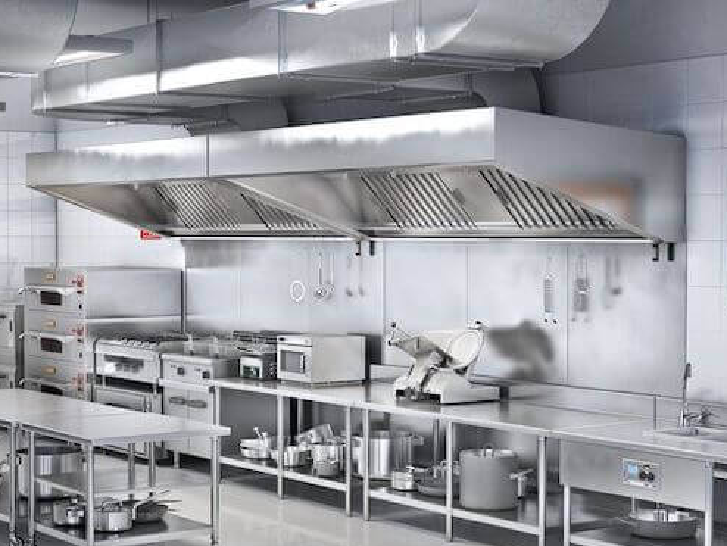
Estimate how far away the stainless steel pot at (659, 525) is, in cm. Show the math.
Edges: (620, 521), (698, 521)
Physical size ≈ 36.6 cm
Apparent size = 698 − 620 = 78 px
Focal length ≈ 1420 px
Distance = focal length × physical size ÷ apparent size = 1420 × 36.6 ÷ 78 = 666.3 cm
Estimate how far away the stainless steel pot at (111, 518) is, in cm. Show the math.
Edges: (94, 516), (132, 516)
Physical size ≈ 19.1 cm
Apparent size = 132 − 94 = 38 px
Distance = focal length × physical size ÷ apparent size = 1420 × 19.1 ÷ 38 = 713.7 cm
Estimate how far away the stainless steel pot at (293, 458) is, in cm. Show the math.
Edges: (270, 456), (310, 456)
Physical size ≈ 24.7 cm
Apparent size = 310 − 270 = 40 px
Distance = focal length × physical size ÷ apparent size = 1420 × 24.7 ÷ 40 = 876.9 cm
